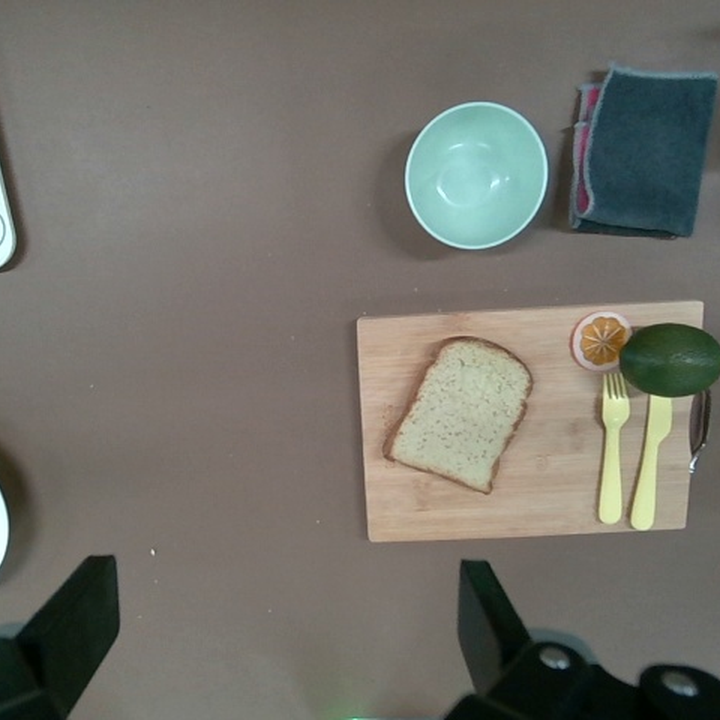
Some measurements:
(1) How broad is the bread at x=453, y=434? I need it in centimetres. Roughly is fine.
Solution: 11 cm
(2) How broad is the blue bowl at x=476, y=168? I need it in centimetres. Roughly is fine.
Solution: 12 cm
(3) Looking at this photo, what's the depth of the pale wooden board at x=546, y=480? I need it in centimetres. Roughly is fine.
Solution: 59 cm
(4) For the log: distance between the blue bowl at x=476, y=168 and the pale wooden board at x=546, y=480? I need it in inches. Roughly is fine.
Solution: 12 in
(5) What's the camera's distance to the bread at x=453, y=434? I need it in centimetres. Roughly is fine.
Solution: 58 cm
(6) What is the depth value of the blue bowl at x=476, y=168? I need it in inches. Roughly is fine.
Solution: 21 in
